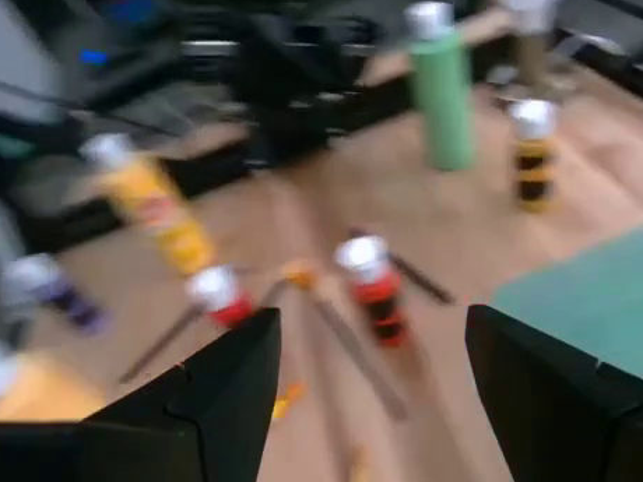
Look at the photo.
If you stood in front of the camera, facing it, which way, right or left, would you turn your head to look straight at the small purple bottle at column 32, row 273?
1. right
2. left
1
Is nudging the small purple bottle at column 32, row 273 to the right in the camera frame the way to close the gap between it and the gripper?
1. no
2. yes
2
